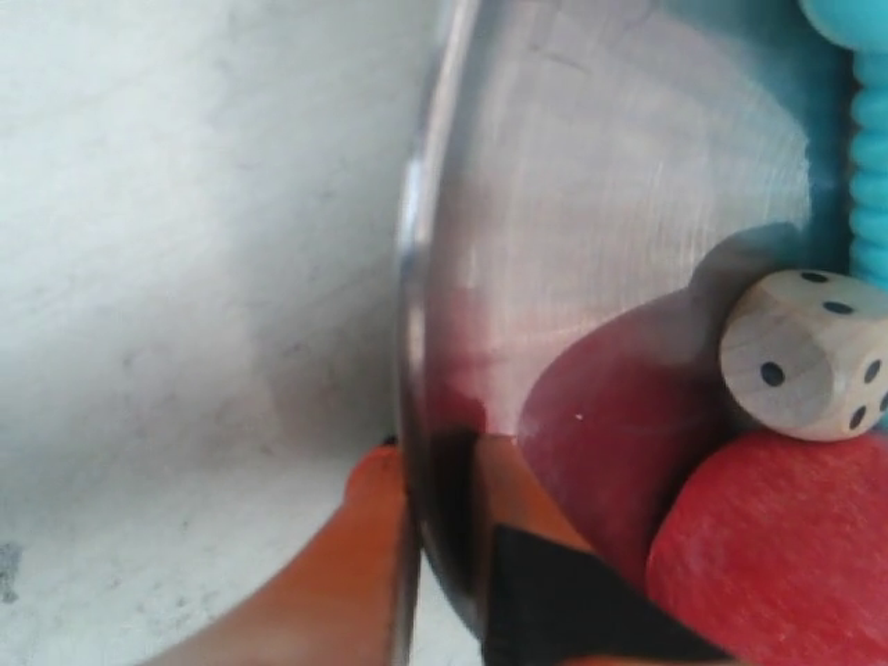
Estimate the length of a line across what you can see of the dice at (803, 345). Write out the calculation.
Physical size ≈ 3.8 cm
Endpoints: (803, 269), (803, 439)
Size in pixels = 439 - 269 = 170 px
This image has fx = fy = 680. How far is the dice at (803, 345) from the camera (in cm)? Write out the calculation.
Depth = focal length × physical size / size in pixels = 680 × 3.8 / 170 = 15.2 cm
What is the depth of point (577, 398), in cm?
14.2
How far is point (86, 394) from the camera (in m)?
0.099
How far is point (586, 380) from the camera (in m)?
0.143
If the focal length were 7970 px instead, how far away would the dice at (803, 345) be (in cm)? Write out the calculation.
Depth = focal length × physical size / size in pixels = 7970 × 3.8 / 170 = 178.2 cm
